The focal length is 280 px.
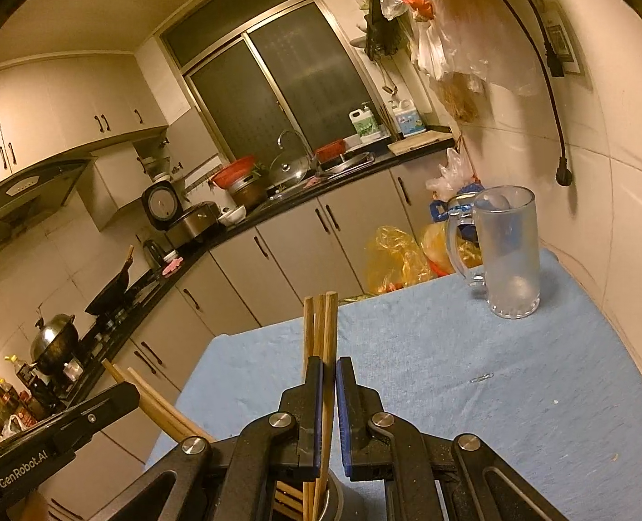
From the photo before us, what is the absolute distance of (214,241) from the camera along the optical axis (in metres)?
1.525

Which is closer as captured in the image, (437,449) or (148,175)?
(437,449)

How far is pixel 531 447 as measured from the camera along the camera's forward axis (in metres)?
0.152

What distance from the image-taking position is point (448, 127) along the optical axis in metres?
1.071

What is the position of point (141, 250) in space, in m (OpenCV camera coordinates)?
(-1.238, -0.105, 1.645)

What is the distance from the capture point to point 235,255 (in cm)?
155.2

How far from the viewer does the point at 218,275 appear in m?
1.570

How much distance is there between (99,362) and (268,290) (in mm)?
1052

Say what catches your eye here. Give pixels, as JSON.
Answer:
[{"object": "frosted glass mug", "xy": [509, 255]}]

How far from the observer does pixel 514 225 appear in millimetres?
241

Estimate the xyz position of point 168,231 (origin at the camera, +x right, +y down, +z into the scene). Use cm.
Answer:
(-93.0, -20.2, 152.7)

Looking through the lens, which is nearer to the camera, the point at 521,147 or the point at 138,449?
the point at 521,147

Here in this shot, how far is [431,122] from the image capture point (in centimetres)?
128.3

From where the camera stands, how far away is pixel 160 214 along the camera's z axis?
1.541m

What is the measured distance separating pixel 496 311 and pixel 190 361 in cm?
126.7

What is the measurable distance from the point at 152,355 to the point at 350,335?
989 mm

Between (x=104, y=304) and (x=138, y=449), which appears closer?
(x=138, y=449)

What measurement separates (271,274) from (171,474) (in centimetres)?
155.6
